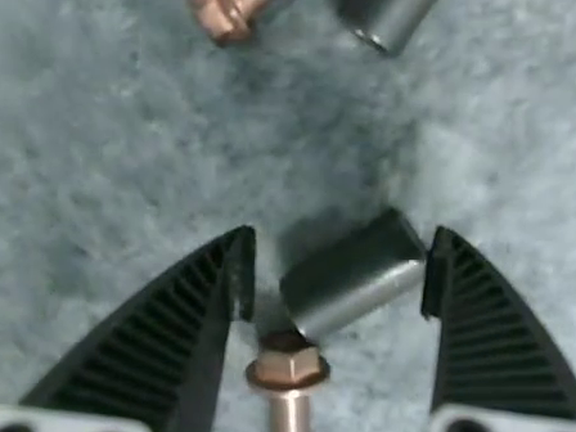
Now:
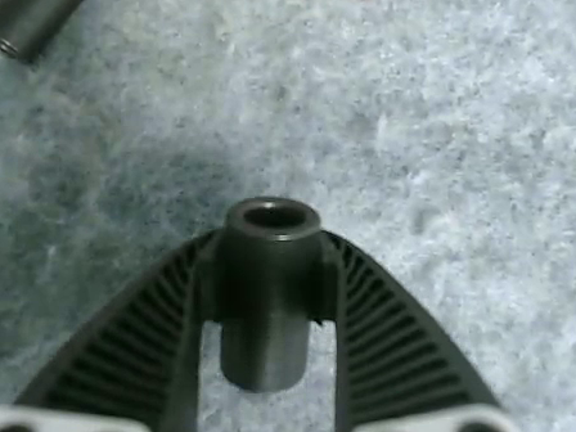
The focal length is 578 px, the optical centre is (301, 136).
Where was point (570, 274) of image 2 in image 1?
out of view
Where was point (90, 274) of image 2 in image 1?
hidden
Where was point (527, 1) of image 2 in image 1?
out of view
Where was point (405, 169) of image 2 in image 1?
out of view
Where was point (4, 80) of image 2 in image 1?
[358, 76]
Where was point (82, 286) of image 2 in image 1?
hidden
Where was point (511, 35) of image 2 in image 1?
out of view
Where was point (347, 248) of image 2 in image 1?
on the gripper
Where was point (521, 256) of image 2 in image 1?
out of view
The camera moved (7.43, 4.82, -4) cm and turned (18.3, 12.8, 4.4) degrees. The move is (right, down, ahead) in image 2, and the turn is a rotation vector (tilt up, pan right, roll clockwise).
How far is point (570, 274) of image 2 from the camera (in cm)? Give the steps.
Match in image 1: out of view, so can't triangulate
Depth: about 17.0 cm
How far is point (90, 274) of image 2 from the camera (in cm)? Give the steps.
Match in image 1: hidden, so can't triangulate
Depth: about 16.1 cm
